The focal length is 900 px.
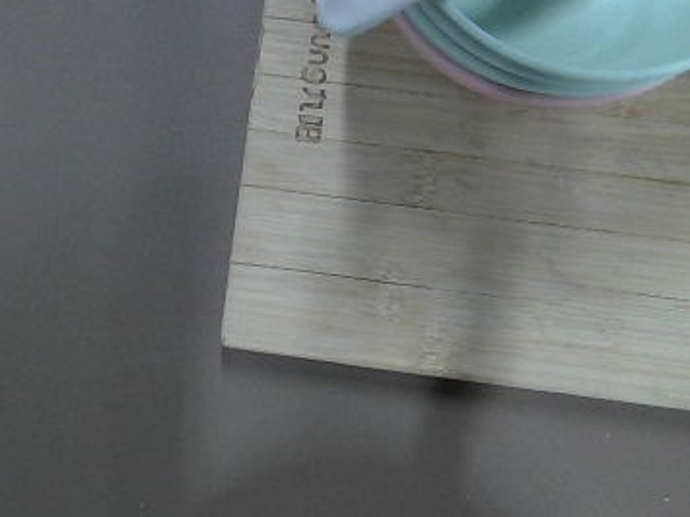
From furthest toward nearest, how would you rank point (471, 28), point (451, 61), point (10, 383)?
point (10, 383) > point (451, 61) > point (471, 28)

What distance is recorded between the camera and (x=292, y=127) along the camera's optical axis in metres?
0.361

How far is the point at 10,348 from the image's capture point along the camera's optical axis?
356mm

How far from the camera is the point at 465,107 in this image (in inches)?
14.40

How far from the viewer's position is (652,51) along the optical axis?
0.291 meters

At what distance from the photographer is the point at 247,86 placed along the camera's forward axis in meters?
0.367

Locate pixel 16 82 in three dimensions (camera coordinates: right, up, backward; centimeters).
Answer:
(-13.6, 7.3, -36.3)

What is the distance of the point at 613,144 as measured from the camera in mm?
369

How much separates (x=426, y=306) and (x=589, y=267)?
2.58 inches

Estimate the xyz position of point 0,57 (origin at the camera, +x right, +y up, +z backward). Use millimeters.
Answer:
(-142, 84, -363)

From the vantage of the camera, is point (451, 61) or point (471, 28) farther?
point (451, 61)

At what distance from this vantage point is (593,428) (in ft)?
1.206

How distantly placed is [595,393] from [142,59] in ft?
0.741

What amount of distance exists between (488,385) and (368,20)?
17.3 centimetres

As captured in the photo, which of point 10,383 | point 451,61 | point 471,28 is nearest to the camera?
point 471,28

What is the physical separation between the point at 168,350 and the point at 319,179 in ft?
0.303

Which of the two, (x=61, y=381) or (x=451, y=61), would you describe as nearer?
(x=451, y=61)

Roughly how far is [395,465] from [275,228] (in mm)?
107

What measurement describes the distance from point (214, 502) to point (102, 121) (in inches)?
6.40

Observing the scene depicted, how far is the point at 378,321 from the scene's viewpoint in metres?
0.359

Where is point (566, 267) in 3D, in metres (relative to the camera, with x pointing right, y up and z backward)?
(0.087, -0.004, -0.365)

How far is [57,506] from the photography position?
354 millimetres

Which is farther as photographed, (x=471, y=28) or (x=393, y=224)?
(x=393, y=224)
